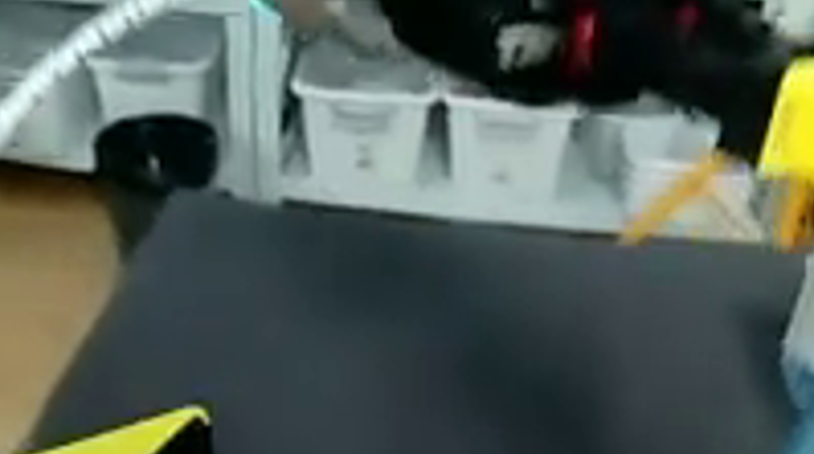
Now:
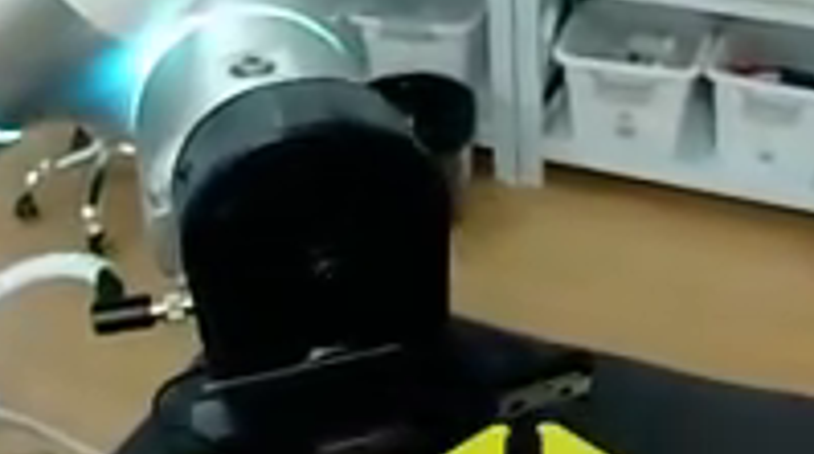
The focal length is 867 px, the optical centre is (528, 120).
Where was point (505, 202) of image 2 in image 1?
hidden
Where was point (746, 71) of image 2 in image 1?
[477, 95]
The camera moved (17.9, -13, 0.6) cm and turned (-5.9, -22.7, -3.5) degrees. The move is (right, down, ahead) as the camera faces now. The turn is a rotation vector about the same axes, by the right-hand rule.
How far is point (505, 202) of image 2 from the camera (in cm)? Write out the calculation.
In image 1: hidden, so can't triangulate
Depth by eye ≈ 193.3 cm
